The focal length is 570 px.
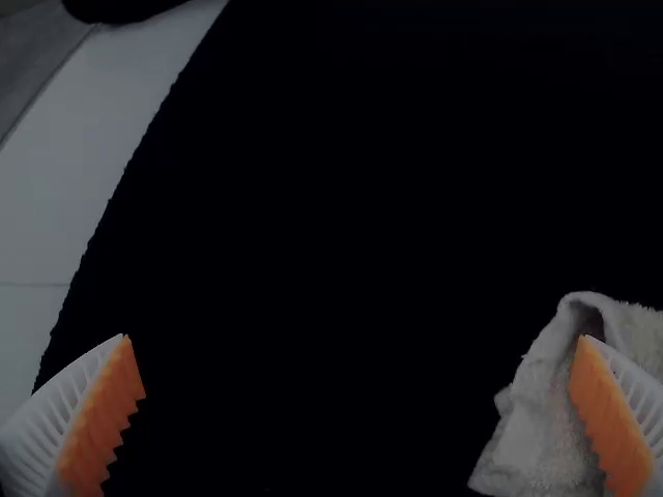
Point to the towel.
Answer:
(544, 439)

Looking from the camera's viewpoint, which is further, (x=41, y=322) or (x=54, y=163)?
(x=54, y=163)

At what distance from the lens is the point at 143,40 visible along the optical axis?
607mm

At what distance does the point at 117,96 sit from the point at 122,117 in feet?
0.164

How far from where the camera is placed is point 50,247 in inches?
14.83

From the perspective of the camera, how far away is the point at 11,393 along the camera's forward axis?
29.1cm

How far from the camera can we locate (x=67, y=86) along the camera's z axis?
21.71 inches

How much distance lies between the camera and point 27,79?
2.324 metres

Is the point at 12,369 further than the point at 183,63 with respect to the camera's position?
No

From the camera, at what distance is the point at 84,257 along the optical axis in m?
0.348

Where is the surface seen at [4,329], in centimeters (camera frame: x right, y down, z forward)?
(-25.4, 5.0, 32.6)

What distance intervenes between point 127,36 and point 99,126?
0.221 m

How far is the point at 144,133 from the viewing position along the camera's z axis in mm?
465

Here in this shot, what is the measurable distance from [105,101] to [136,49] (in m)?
0.120

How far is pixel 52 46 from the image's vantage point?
257.1cm

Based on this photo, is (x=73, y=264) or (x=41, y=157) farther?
(x=41, y=157)

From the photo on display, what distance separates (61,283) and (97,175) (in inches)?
4.62

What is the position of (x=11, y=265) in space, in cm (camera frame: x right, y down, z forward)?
(-27.4, 0.5, 36.7)
